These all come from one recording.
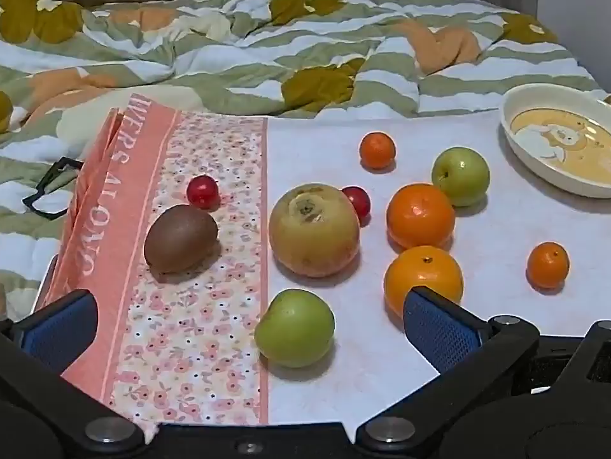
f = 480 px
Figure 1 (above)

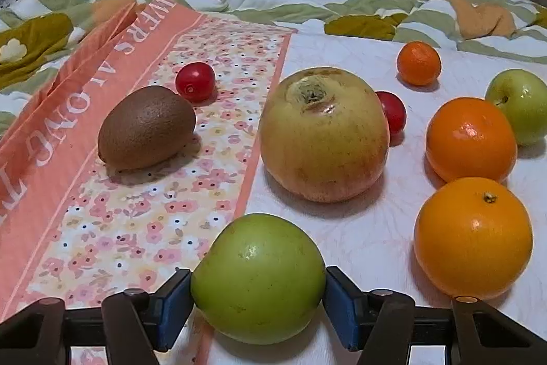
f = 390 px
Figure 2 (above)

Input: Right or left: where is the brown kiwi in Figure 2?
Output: Left.
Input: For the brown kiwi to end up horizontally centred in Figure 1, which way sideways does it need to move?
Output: Right.
